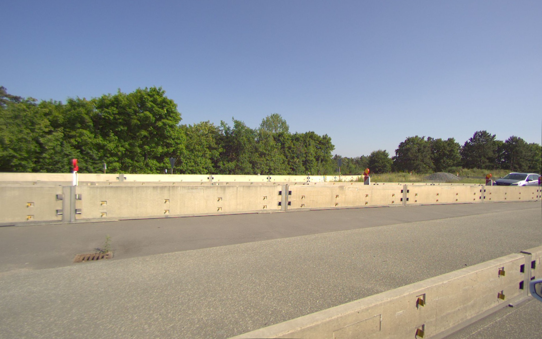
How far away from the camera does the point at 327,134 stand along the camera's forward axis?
2977 inches

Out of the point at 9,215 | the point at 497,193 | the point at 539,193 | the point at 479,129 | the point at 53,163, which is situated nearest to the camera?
the point at 9,215

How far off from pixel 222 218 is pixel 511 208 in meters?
12.1

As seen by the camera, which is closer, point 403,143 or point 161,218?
point 161,218

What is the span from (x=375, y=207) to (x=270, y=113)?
47940 mm

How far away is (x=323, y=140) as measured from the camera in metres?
72.4

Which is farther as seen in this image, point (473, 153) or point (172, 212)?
point (473, 153)

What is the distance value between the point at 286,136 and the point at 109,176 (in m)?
38.6

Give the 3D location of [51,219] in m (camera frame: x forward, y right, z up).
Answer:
(6.54, -5.21, -1.08)

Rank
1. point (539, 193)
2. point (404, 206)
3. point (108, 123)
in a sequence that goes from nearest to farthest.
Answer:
point (404, 206) → point (539, 193) → point (108, 123)

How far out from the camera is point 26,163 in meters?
22.1

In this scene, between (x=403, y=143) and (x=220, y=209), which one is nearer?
(x=220, y=209)

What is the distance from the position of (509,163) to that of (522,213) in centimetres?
8084

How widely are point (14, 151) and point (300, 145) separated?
121 ft

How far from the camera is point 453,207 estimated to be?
11.2 metres

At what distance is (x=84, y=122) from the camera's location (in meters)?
24.7

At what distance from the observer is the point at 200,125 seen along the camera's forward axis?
3553 centimetres

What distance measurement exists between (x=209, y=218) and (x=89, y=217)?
9.49 feet

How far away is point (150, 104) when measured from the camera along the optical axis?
86.3 ft

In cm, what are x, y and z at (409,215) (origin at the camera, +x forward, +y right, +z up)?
(910, 445, -137)

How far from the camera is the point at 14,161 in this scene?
2230cm

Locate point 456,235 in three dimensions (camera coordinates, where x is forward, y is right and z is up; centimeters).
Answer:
(648, 428, -142)

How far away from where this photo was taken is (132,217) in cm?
723
